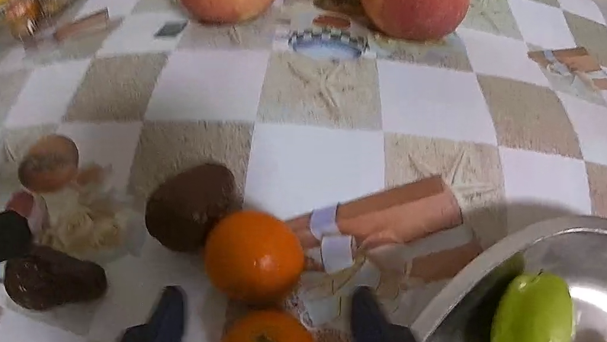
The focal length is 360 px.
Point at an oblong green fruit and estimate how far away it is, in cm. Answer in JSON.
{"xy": [530, 335], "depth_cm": 10.6}
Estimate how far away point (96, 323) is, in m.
0.159
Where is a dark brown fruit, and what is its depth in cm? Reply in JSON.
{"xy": [182, 212], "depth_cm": 14.9}
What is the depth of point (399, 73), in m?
0.200
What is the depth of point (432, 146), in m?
0.173
